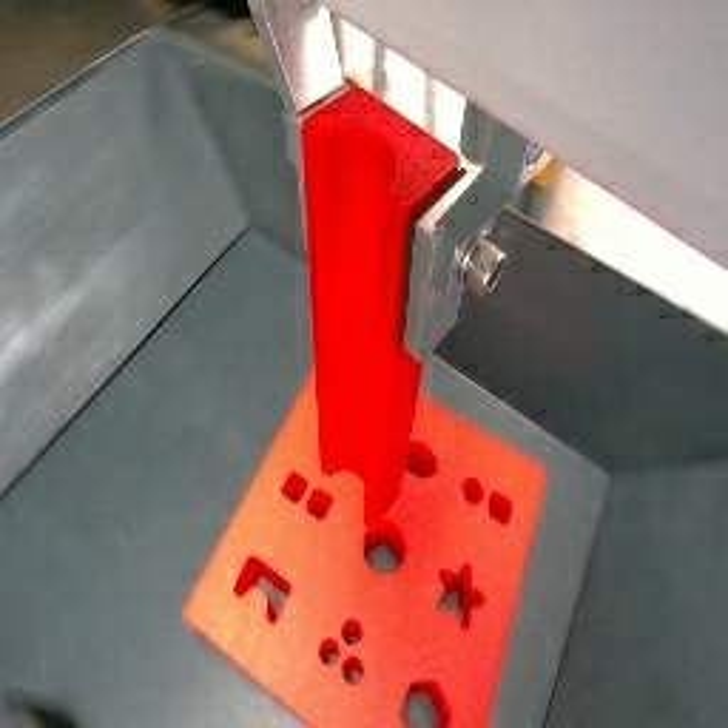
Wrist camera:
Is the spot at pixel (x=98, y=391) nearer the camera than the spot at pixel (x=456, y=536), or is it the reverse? The spot at pixel (x=456, y=536).
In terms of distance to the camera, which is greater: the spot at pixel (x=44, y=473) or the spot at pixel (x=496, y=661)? The spot at pixel (x=44, y=473).
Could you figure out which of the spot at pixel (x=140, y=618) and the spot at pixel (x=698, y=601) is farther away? The spot at pixel (x=140, y=618).
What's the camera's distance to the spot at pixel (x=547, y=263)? 38.3cm.
